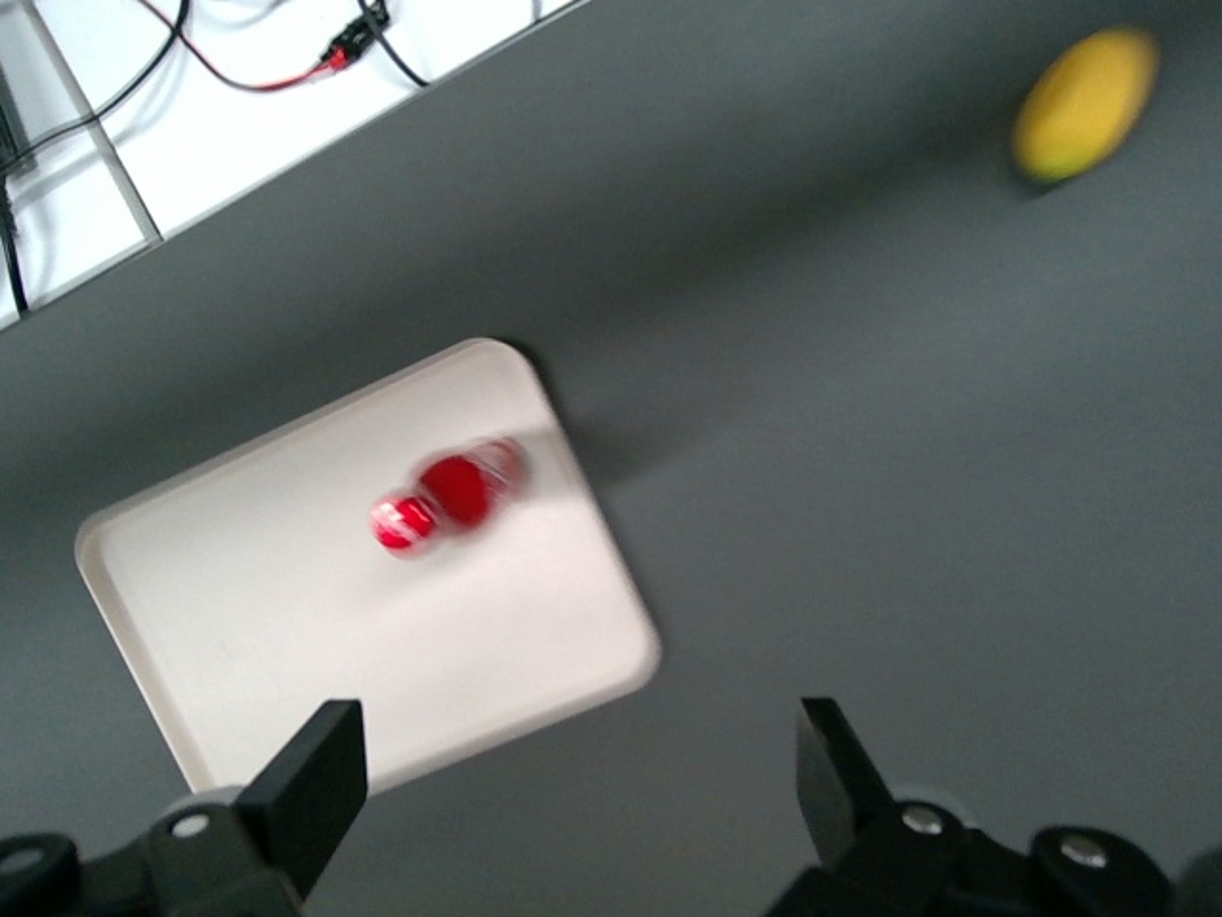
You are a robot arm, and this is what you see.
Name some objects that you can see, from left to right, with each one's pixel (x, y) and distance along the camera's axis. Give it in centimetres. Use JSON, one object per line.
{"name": "white plastic tray", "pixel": [241, 593], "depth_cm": 53.8}
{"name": "red bottle", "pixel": [453, 491], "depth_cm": 39.8}
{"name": "yellow mango", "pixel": [1083, 107], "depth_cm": 42.2}

